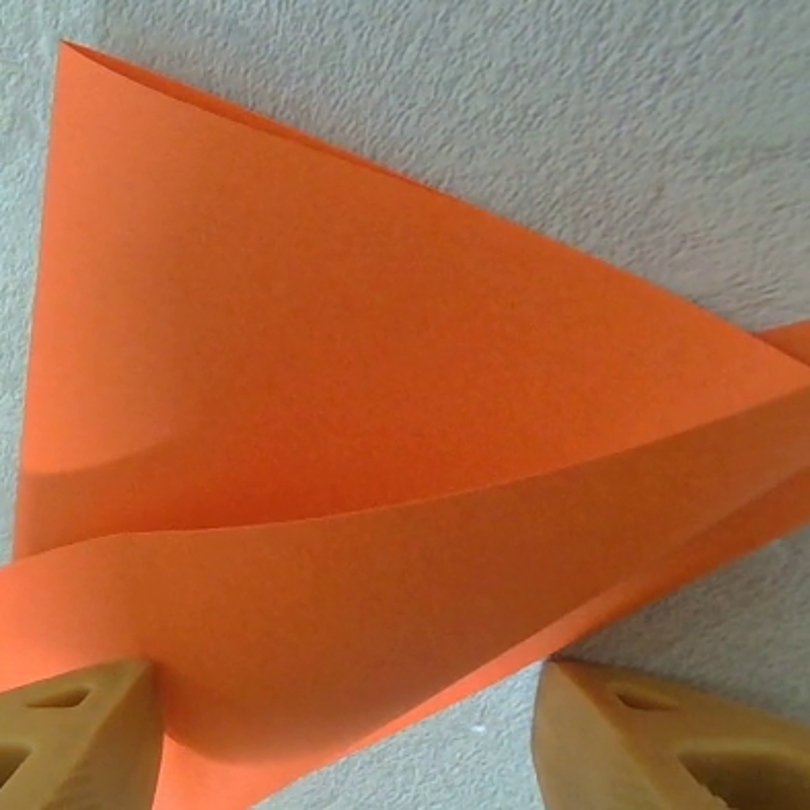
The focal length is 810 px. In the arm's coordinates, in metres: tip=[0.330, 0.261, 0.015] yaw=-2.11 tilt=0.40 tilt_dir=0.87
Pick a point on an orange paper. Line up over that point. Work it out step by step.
Orange paper: pixel (366, 443)
Spot straight below the gripper: (356, 694)
Gap right in the picture ≈ 0.000 m
Gap up in the picture ≈ 0.033 m
Picture right, in the arm's axes = (cos(yaw), sin(yaw)) = (cos(-2.11), sin(-2.11)) = (-0.513, -0.858)
Picture up, in the arm's axes = (-sin(yaw), cos(yaw)) = (0.858, -0.513)
Move = gap right × picture right + gap up × picture up = 0.000 × (-0.513, -0.858) + 0.033 × (0.858, -0.513) = (0.028, -0.017) m
Target = tip + move = (0.330, 0.261) + (0.028, -0.017) = (0.358, 0.244) m
Distance to move = √(0.028² + (-0.017)²) = 0.033 m
Lined up before the move (within 0.02 m)? 0.033 ≥ 0.02, so no
